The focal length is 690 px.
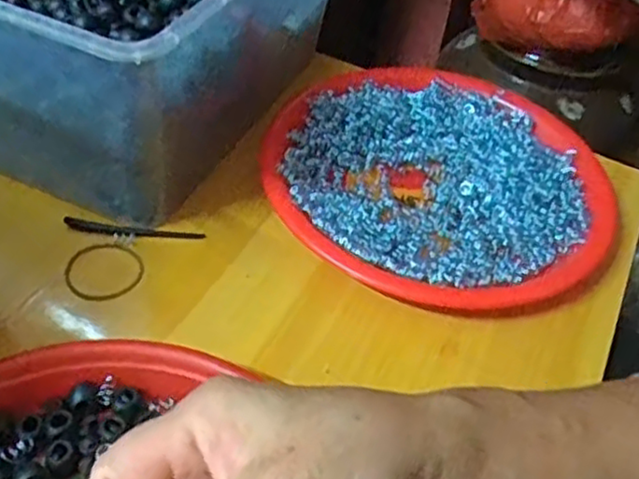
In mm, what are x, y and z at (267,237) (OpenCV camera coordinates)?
(-31, -1, 412)

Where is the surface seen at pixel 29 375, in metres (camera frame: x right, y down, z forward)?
(-0.137, 0.065, 0.328)

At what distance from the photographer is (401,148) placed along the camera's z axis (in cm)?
48.8

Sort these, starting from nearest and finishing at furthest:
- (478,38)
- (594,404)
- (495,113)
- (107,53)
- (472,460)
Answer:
(472,460)
(594,404)
(107,53)
(495,113)
(478,38)

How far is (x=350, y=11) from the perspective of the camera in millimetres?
1166

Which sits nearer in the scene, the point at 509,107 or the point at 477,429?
the point at 477,429

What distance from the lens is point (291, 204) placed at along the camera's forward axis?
0.423m

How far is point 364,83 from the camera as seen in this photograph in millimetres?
506

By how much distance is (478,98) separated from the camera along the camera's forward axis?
1.712ft

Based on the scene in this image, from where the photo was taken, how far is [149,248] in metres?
0.417

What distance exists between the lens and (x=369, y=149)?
48.4 cm

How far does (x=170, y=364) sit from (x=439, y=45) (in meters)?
0.892

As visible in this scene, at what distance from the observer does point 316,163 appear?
467mm

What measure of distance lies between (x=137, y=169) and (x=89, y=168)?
3.9cm

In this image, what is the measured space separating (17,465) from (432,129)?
33.7cm

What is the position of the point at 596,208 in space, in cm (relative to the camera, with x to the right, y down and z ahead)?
(18.1, -2.0, 45.4)

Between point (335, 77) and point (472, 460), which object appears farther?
point (335, 77)

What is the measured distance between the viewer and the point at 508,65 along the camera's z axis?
959 mm

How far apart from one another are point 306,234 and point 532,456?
0.639 feet

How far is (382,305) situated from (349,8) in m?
0.880

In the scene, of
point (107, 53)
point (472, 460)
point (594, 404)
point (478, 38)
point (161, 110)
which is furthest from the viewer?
point (478, 38)

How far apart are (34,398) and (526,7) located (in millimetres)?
761
